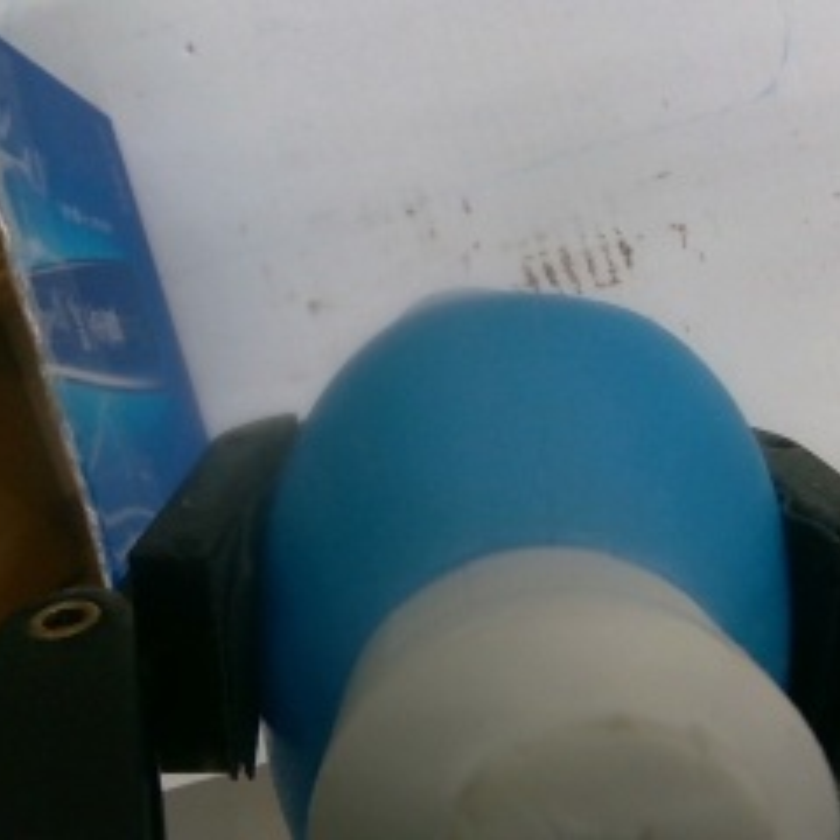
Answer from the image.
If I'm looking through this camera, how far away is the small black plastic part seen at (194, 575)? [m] 0.092 m
